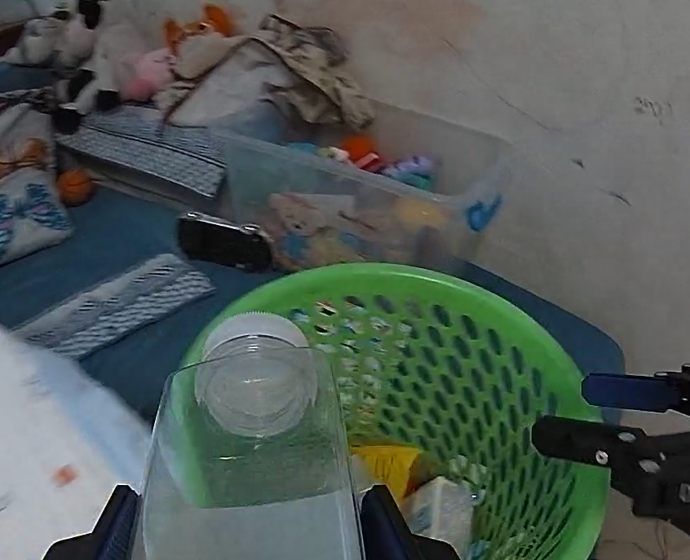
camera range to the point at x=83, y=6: 95 cm
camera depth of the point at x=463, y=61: 80 cm
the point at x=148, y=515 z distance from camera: 10 cm
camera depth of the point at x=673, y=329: 79 cm
